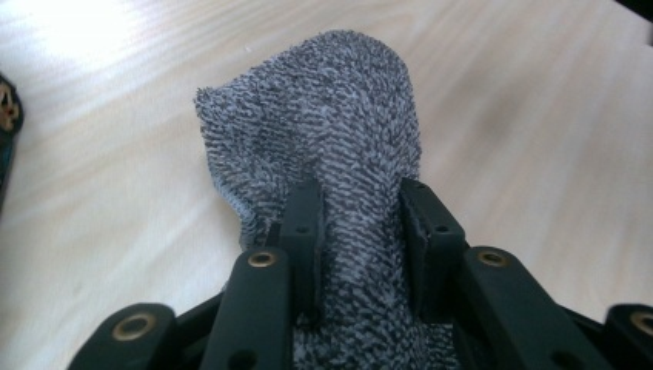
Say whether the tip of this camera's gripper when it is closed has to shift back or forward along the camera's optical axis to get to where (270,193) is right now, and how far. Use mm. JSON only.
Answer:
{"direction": "back", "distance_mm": 25}

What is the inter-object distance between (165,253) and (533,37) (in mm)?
274

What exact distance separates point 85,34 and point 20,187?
0.082 m

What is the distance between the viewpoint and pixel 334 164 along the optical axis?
0.081 meters

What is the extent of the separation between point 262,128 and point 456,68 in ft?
0.524

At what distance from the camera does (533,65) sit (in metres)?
0.224

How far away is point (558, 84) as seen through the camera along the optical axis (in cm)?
22.1

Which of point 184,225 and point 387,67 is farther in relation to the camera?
point 184,225

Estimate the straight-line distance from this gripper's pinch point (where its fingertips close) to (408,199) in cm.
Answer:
3.5

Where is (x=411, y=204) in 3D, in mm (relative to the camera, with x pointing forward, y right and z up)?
(78, 20, -4)

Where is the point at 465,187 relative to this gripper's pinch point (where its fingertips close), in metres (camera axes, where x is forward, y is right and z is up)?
(0.050, 0.058, 0.006)

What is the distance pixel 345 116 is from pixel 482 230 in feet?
0.341

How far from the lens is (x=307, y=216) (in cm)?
7.2

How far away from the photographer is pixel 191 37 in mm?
171

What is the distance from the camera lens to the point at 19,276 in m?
0.108

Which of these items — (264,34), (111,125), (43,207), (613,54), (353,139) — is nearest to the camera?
(353,139)

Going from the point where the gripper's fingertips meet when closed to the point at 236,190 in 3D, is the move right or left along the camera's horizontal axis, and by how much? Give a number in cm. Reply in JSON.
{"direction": "left", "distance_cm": 3.4}

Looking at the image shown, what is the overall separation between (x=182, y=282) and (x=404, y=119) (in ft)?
0.303

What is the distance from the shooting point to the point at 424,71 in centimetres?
19.7

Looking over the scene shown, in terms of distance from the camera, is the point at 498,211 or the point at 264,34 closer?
the point at 498,211

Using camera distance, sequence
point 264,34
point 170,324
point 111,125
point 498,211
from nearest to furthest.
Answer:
point 170,324 → point 111,125 → point 498,211 → point 264,34

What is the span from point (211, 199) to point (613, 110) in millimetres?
259

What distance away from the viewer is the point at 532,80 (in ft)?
0.708

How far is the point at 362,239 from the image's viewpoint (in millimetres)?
74

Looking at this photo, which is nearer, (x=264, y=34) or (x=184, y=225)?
(x=184, y=225)

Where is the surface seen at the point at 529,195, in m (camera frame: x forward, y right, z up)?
(0.170, 0.103, -0.005)

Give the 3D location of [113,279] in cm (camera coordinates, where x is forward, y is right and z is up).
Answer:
(11.3, -7.3, -3.2)
